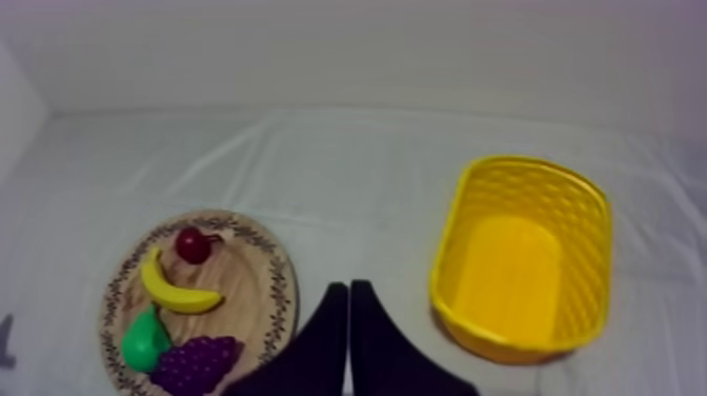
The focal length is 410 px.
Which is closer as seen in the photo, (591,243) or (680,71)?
(591,243)

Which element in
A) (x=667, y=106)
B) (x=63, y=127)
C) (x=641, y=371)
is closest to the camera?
(x=641, y=371)

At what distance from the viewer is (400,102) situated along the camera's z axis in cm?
65.3

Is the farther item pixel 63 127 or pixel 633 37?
pixel 63 127

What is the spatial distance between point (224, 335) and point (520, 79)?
546 millimetres

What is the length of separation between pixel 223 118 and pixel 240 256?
0.300 metres

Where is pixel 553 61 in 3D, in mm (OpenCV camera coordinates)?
(275, -201, 527)

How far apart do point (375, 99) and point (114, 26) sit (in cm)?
51.4

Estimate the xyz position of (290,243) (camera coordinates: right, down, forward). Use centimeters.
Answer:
(-9.9, 5.8, 53.5)

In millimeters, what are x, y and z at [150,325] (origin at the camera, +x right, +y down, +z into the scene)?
(-270, 159, 446)

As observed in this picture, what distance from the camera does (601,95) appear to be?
0.547 meters

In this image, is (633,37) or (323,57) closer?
(633,37)

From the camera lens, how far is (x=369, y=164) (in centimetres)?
59.8

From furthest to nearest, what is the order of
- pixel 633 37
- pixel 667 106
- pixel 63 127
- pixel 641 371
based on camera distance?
1. pixel 63 127
2. pixel 667 106
3. pixel 633 37
4. pixel 641 371

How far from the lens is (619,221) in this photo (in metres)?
0.489

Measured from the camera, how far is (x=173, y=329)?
0.478m

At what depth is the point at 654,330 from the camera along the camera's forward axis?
0.395 meters

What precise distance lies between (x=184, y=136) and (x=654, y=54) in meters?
0.796

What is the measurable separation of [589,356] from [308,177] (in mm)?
450

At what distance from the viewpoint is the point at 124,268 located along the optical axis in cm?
53.7

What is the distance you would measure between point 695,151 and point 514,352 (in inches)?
20.73

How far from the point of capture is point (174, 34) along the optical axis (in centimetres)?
61.2

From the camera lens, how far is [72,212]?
0.625 metres
